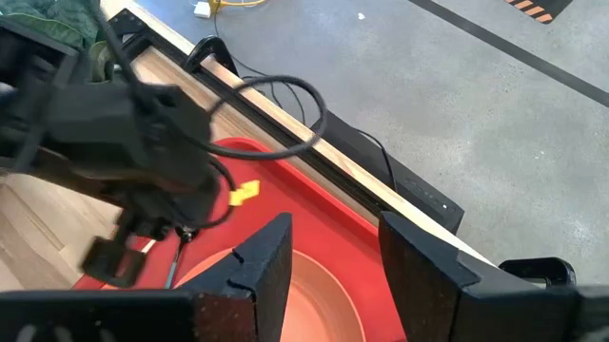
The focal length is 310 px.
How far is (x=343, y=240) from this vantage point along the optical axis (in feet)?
1.364

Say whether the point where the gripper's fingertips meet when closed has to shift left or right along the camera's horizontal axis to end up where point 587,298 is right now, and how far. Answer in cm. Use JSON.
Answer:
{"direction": "right", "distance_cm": 2.2}

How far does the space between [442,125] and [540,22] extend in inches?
32.85

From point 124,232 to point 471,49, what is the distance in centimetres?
174.5

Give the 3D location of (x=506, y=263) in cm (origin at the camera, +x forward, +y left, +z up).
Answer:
(44.1, -28.3, -13.4)

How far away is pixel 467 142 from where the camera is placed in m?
1.389

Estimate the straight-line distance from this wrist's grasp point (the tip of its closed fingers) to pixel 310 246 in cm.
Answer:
31.6

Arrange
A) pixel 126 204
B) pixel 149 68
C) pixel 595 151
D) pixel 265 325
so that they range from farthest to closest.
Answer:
1. pixel 595 151
2. pixel 149 68
3. pixel 126 204
4. pixel 265 325

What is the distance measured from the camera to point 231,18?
1.669 metres

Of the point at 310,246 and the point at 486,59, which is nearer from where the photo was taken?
the point at 310,246

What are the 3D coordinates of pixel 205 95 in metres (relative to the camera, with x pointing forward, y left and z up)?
(0.497, 0.170, 0.122)

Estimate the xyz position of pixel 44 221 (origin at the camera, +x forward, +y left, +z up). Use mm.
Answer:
(437, 382, -73)

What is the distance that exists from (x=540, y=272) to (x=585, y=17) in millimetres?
1897

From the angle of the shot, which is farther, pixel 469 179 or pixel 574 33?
pixel 574 33

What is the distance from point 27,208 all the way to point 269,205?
14.04 inches

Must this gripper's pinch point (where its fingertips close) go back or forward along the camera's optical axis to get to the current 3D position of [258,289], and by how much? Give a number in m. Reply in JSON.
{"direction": "back", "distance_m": 0.051}

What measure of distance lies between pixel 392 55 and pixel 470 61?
38.6cm

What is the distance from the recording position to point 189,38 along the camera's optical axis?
163.3cm

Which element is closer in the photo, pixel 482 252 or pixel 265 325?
pixel 265 325

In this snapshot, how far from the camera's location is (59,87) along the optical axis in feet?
0.567

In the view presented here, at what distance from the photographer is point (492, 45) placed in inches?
61.25

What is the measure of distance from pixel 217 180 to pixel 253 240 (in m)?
0.207

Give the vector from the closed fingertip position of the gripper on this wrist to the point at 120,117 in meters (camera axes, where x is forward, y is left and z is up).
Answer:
(0.052, 0.111, 0.047)

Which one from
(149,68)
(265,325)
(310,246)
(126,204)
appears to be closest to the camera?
(265,325)

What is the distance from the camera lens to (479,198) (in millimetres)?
1298

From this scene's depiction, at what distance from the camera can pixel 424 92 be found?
4.862 ft

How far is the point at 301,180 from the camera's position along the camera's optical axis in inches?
16.95
